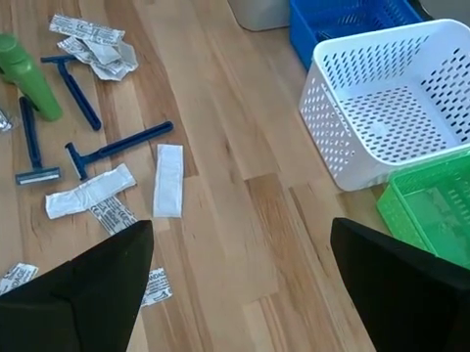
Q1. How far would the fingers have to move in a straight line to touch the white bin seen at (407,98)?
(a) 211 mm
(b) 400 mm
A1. (b) 400 mm

